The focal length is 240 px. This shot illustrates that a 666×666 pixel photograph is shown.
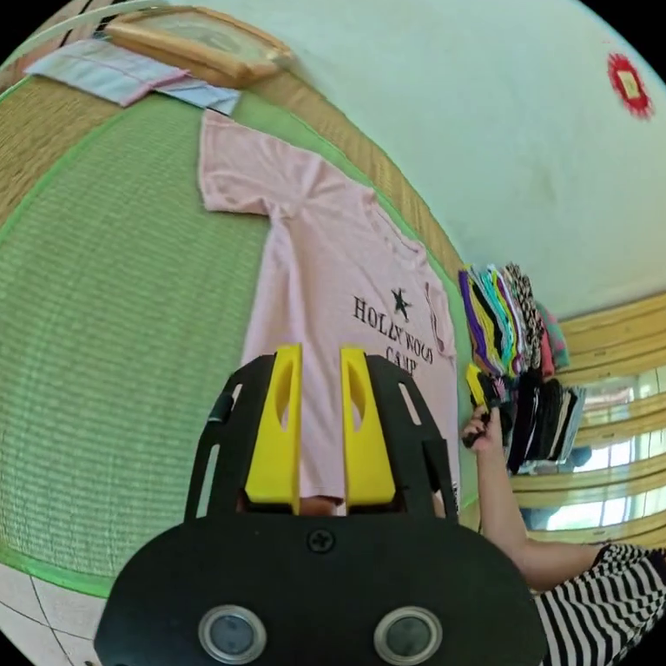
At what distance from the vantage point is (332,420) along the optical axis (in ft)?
1.171

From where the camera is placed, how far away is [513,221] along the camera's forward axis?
0.942m

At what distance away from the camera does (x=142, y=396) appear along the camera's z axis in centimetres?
19.2

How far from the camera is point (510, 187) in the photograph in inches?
31.19

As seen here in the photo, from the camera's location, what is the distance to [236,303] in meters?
0.289

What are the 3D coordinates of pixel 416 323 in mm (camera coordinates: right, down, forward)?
(218, -27, 620)

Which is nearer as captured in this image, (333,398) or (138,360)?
(138,360)

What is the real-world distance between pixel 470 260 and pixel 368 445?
1481mm

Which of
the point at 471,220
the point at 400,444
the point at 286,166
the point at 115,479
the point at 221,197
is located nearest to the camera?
the point at 400,444

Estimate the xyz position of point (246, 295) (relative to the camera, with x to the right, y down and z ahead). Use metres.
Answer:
(-0.111, -0.049, 0.301)

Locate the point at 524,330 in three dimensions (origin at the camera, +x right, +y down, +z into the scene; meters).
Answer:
(0.838, -0.032, 0.880)

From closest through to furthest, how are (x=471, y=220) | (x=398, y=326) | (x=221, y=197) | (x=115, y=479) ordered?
(x=115, y=479) → (x=221, y=197) → (x=398, y=326) → (x=471, y=220)

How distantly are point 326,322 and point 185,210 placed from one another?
0.869ft

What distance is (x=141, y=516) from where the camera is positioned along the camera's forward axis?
0.151m

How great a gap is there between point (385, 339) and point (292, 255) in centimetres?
25.4

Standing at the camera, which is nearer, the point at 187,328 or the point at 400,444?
the point at 400,444

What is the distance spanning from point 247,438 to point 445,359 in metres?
0.743

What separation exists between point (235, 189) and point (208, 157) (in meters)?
0.075

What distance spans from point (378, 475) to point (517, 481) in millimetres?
2326

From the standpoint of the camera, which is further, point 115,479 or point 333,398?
point 333,398

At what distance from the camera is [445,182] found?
0.880m

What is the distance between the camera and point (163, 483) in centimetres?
18.1

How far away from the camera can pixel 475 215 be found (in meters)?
0.988
